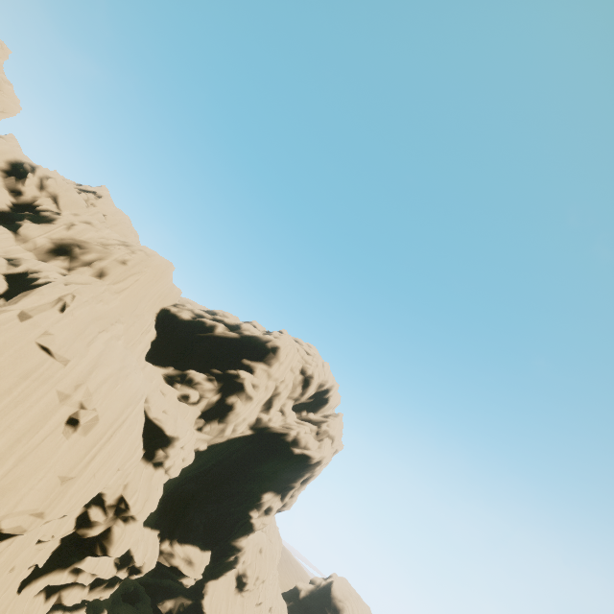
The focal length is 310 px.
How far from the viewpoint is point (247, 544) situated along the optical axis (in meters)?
42.4

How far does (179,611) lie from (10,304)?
44553 millimetres

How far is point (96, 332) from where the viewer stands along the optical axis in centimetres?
2033

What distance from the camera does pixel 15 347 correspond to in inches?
612

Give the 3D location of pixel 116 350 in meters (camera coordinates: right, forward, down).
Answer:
(-13.62, 21.95, 3.12)

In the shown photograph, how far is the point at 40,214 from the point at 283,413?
33.9 metres

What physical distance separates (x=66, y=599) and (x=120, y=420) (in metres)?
20.3

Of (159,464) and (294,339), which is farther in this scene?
(294,339)

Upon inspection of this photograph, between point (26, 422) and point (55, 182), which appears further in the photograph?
point (55, 182)

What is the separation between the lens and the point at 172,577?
38125mm

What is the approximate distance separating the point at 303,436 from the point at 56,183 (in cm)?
4065

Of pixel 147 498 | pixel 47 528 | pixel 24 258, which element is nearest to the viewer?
pixel 47 528

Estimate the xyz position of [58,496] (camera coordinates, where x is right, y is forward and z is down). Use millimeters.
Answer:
(-12975, 16000, 9875)

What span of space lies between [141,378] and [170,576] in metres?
31.6

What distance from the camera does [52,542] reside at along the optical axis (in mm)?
20000

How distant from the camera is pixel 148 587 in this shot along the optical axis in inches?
1617

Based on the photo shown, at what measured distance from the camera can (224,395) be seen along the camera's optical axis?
108 ft

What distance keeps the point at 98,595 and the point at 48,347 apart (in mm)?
29168

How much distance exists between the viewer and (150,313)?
3425 cm

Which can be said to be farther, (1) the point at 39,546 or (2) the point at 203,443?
(2) the point at 203,443

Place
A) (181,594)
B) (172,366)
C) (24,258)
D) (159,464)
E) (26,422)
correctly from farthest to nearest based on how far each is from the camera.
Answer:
(181,594)
(172,366)
(159,464)
(24,258)
(26,422)

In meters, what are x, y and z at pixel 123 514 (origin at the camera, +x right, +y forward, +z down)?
(-13.97, 23.34, 15.79)

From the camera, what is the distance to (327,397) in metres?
46.1
